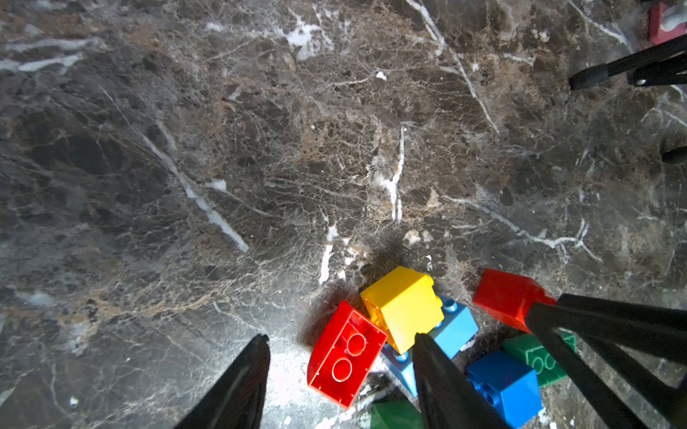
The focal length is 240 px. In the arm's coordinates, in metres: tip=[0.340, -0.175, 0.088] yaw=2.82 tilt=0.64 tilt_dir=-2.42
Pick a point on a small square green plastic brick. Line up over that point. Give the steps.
Small square green plastic brick: pixel (523, 346)
Where the gripper would land: (301, 296)
Gap right in the image ≈ 0.185 m
Gap up in the image ≈ -0.051 m
Image right, in the arm's axes = (cos(yaw), sin(yaw)) = (cos(2.82), sin(2.82)) = (-0.949, 0.316)
Image up, in the arm's axes = (-sin(yaw), cos(yaw)) = (-0.316, -0.949)
Move = gap right * image right + gap up * image up = 0.185 * (-0.949, 0.316) + (-0.051) * (-0.316, -0.949) = (-0.159, 0.107) m
New position = tip + move = (0.340, -0.175) + (-0.159, 0.107) = (0.181, -0.068) m
Length of the move = sqrt((-0.159)^2 + 0.107^2) = 0.192 m
Lined up already (within 0.02 m)? 0.192 >= 0.02, so no
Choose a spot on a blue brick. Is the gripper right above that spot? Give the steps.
Blue brick: pixel (502, 377)
Where the gripper would land: (301, 296)
Gap right in the image ≈ 0.152 m
Gap up in the image ≈ -0.066 m
Image right, in the arm's axes = (cos(yaw), sin(yaw)) = (cos(2.82), sin(2.82)) = (-0.949, 0.316)
Image up, in the arm's axes = (-sin(yaw), cos(yaw)) = (-0.316, -0.949)
Move = gap right * image right + gap up * image up = 0.152 * (-0.949, 0.316) + (-0.066) * (-0.316, -0.949) = (-0.123, 0.111) m
New position = tip + move = (0.340, -0.175) + (-0.123, 0.111) = (0.217, -0.064) m
Length of the move = sqrt((-0.123)^2 + 0.111^2) = 0.166 m
Lined up (within 0.02 m)? 0.166 >= 0.02, so no
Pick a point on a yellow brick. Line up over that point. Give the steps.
Yellow brick: pixel (402, 301)
Where the gripper would land: (301, 296)
Gap right in the image ≈ 0.057 m
Gap up in the image ≈ 0.000 m
Image right, in the arm's axes = (cos(yaw), sin(yaw)) = (cos(2.82), sin(2.82)) = (-0.949, 0.316)
Image up, in the arm's axes = (-sin(yaw), cos(yaw)) = (-0.316, -0.949)
Move = gap right * image right + gap up * image up = 0.057 * (-0.949, 0.316) + 0.000 * (-0.316, -0.949) = (-0.054, 0.018) m
New position = tip + move = (0.340, -0.175) + (-0.054, 0.018) = (0.286, -0.157) m
Length of the move = sqrt((-0.054)^2 + 0.018^2) = 0.057 m
Lined up already (within 0.02 m)? 0.057 >= 0.02, so no
